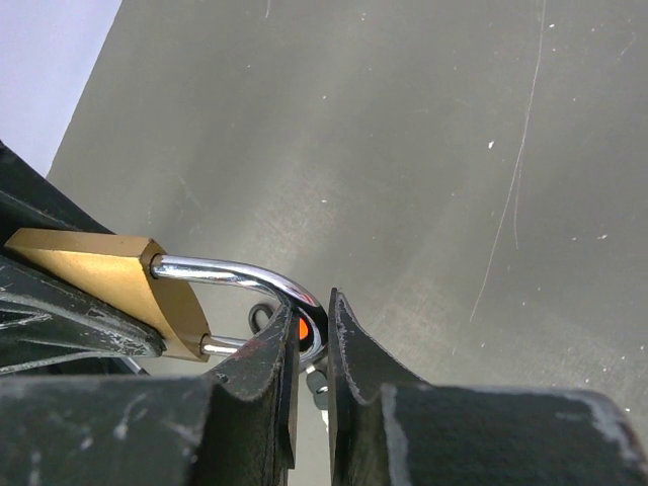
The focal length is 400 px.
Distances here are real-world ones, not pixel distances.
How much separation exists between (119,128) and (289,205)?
280 mm

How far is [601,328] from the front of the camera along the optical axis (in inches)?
11.88

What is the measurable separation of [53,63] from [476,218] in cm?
59.3

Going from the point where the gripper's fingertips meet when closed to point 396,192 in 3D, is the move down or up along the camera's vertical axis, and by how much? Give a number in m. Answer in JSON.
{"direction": "up", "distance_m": 0.070}

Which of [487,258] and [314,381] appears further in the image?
[314,381]

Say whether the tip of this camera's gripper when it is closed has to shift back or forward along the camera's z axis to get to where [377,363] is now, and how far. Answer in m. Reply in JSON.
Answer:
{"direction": "back", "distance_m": 0.066}

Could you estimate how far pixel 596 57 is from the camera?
1.027 feet

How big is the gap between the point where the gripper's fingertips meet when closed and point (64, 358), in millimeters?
101

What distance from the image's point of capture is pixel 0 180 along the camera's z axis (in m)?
0.132

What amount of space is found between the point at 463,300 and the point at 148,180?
1.292ft

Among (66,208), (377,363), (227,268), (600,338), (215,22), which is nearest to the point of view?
(377,363)

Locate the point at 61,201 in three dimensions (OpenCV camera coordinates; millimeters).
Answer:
(-96, -16, 143)

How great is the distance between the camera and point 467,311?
34.1 centimetres

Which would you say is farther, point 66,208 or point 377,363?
point 66,208

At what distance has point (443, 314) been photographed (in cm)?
34.8

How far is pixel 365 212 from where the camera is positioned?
381 mm

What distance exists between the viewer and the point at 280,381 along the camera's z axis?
82 mm

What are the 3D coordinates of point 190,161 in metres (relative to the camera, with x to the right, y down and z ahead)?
(-0.158, -0.100, 0.469)

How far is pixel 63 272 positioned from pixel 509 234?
1.033 feet

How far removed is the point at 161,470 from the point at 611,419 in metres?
0.037

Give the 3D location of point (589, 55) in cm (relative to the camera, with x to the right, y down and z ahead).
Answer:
(21.4, -15.4, 31.5)

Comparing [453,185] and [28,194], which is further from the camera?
[453,185]

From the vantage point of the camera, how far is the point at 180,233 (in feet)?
1.538

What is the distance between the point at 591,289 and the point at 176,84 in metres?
0.487

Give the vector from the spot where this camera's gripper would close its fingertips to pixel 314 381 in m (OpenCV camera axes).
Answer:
(-0.005, 0.107, 0.224)

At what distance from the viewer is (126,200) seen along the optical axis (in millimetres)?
508

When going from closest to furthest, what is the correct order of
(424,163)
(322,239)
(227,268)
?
(227,268) < (424,163) < (322,239)
